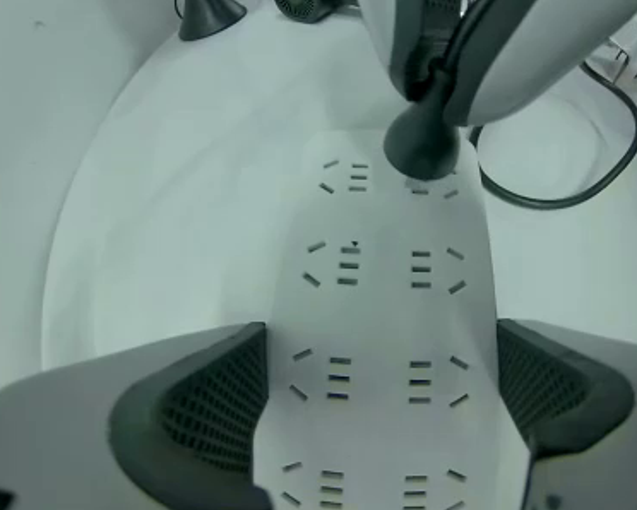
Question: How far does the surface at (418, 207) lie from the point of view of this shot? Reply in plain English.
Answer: 10.4cm from the camera.

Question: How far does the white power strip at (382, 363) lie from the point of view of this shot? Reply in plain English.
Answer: About 8.8cm.

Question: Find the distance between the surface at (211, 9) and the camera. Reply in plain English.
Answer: 23.1cm.

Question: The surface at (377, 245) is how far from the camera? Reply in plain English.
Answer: It's 9.8cm away.

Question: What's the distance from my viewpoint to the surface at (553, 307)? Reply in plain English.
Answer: 10.2cm from the camera.

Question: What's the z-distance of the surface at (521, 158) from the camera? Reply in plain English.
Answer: Close to 12.6cm.

